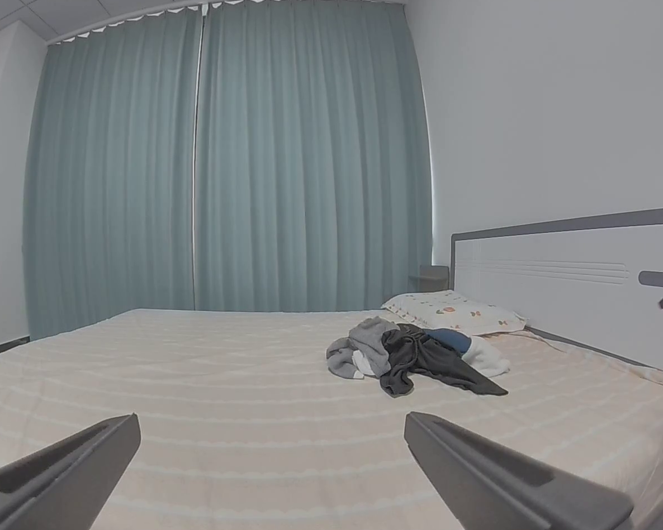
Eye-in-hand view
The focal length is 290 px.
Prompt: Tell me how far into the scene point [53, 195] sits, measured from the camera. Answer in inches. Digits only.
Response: 64.0

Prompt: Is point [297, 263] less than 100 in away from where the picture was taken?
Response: yes

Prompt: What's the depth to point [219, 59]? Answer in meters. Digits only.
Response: 1.816

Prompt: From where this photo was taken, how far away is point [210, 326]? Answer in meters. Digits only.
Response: 1.212

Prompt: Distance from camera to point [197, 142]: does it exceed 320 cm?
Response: no

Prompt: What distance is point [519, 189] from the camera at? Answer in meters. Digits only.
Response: 1.225

